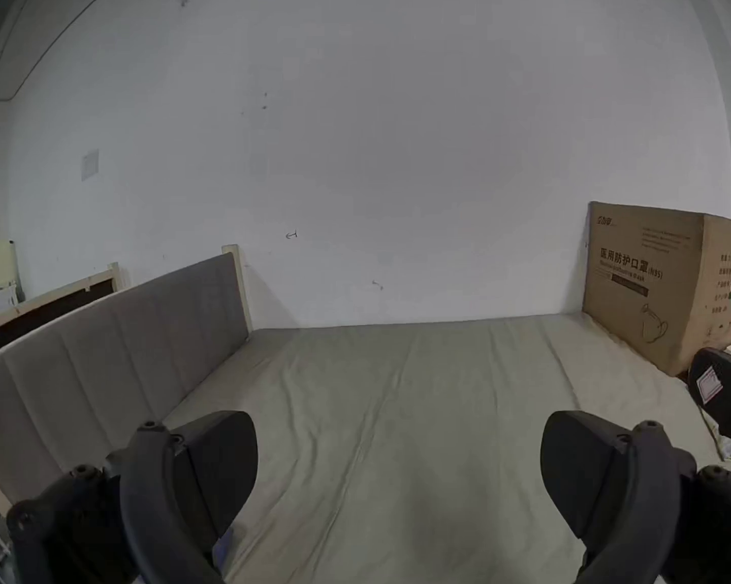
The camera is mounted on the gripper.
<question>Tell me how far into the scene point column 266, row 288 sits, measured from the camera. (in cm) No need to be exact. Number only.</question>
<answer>119</answer>
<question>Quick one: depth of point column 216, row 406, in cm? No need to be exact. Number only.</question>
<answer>70</answer>
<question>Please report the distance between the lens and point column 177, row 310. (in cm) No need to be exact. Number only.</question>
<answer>76</answer>
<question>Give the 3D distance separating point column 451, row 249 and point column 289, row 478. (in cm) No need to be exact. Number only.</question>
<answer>92</answer>
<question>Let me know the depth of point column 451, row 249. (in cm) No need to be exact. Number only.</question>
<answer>107</answer>
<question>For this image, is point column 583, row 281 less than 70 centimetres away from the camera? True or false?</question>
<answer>False.</answer>
